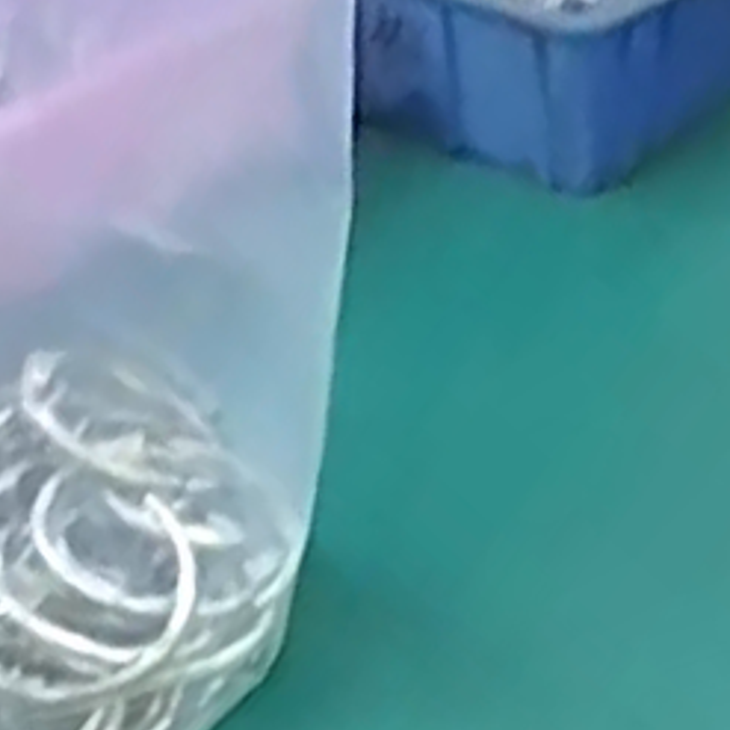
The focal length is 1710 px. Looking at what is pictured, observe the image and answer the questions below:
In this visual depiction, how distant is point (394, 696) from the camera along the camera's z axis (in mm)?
422

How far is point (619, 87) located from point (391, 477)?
0.663 feet

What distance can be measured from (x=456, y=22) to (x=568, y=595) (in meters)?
0.264

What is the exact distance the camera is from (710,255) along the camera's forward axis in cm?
58.6

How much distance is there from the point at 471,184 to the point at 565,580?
0.688 ft

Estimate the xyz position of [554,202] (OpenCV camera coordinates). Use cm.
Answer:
(6.6, -5.7, 61.6)

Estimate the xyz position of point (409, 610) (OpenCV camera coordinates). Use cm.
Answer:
(1.2, 6.4, 44.3)

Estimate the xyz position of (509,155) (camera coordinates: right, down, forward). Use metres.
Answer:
(0.052, -0.075, 0.635)

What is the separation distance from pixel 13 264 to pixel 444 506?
0.174 m

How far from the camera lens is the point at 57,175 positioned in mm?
559

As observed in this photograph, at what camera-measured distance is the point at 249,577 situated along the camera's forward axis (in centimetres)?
42.5

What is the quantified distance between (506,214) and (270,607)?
0.222 m

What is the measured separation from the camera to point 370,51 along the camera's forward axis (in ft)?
2.174

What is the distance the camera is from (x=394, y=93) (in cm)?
67.5

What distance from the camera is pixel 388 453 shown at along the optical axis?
1.583 feet

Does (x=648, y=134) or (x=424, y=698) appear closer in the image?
(x=424, y=698)

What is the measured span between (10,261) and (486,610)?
0.204 m

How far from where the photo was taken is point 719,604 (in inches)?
17.37

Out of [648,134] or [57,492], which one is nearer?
[57,492]

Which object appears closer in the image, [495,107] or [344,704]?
[344,704]

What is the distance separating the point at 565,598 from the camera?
0.443 m
